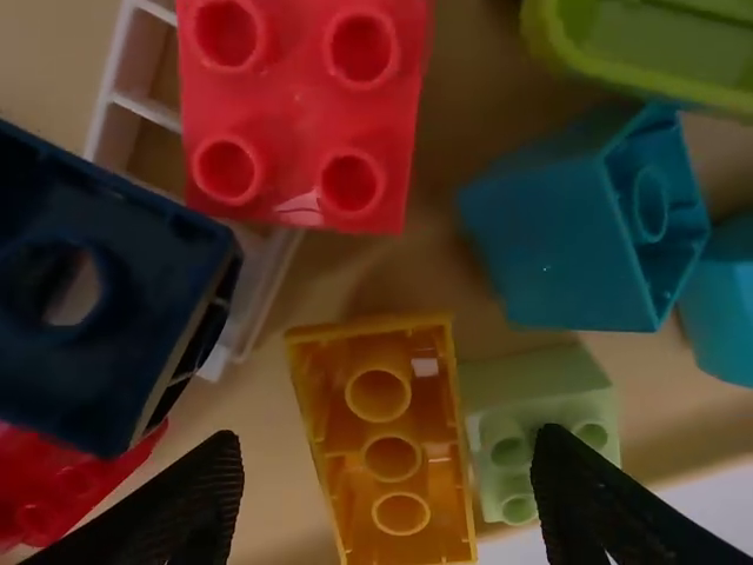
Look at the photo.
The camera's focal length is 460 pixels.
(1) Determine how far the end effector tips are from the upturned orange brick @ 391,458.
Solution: 0.7 cm.
